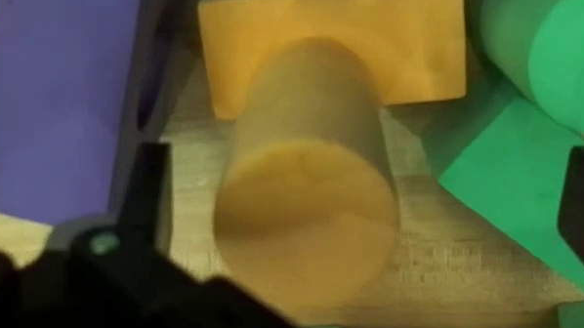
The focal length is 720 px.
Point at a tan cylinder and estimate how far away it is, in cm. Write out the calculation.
Position in the image: (304, 197)
Edges: (218, 192), (387, 160)
Span in pixels = sqrt((387 - 218)^2 + (192 - 160)^2) = 172 px
Real span: about 3.5 cm
Distance = focal length * real span / span in pixels = 720 * 3.5 / 172 = 14.7 cm
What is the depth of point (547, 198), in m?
0.213
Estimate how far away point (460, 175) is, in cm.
21.4
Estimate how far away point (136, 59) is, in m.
0.183
